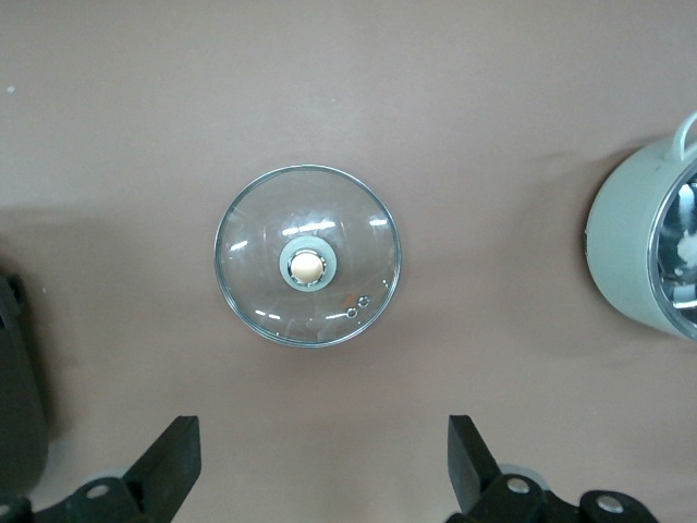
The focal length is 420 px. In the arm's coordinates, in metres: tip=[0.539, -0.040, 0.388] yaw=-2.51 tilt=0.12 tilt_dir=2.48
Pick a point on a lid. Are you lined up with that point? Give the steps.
Lid: at (308, 256)
Spot straight below the gripper: (333, 256)
Gap right in the image: about -0.029 m
Gap up in the image: about 0.005 m
Image right, in the arm's axes = (cos(yaw), sin(yaw)) = (cos(-2.51), sin(-2.51)) = (-0.807, -0.590)
Image up, in the arm's axes = (-sin(yaw), cos(yaw)) = (0.590, -0.807)
Move = gap right * image right + gap up * image up = -0.029 * (-0.807, -0.590) + 0.005 * (0.590, -0.807) = (0.026, 0.013) m
New position = tip + move = (0.539, -0.040) + (0.026, 0.013) = (0.565, -0.027) m
Length of the move = sqrt(0.026^2 + 0.013^2) = 0.029 m
Lined up (within 0.02 m)? 0.029 >= 0.02, so no
